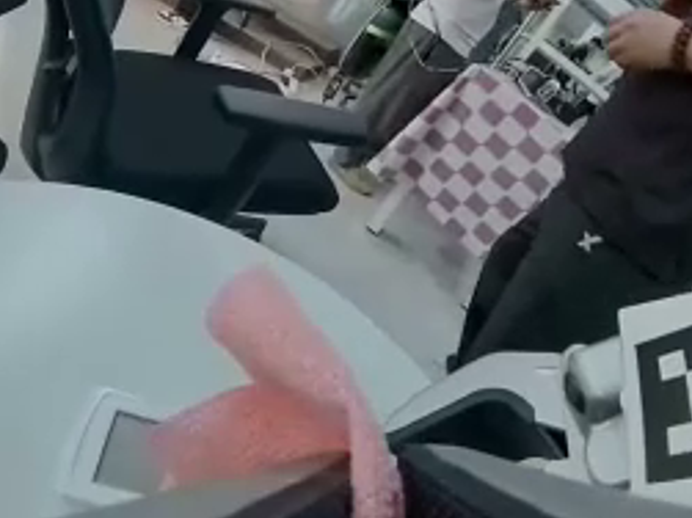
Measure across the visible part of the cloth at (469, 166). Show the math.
True size ~ 52.3 cm
Edge pixels: (428, 208), (533, 103)
Apparent size = sqrt((533 - 428)**2 + (208 - 103)**2) = 148 px
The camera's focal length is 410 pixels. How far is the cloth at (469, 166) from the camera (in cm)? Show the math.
Depth = focal length * true size / apparent size = 410 * 52.3 / 148 = 144.9 cm
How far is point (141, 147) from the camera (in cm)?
62.5
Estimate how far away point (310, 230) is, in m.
1.520
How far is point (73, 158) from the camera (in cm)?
52.7
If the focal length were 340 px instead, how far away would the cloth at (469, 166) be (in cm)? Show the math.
Depth = focal length * true size / apparent size = 340 * 52.3 / 148 = 120.1 cm
